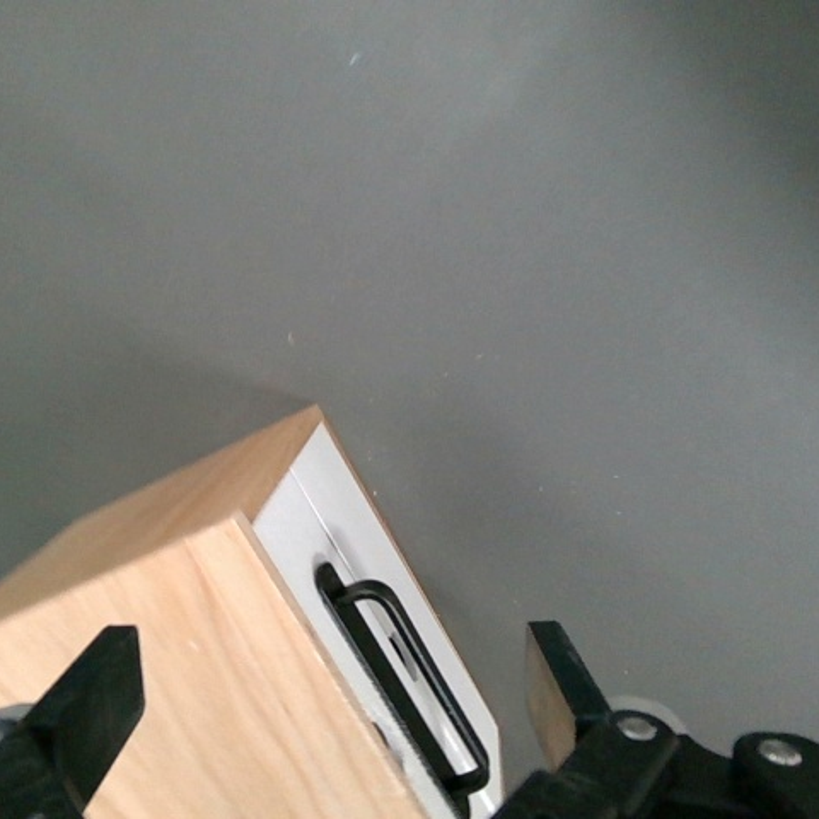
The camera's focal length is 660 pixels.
Input: How far is the handle at (340, 596) from the end effector fingertips?
Output: 0.238 m
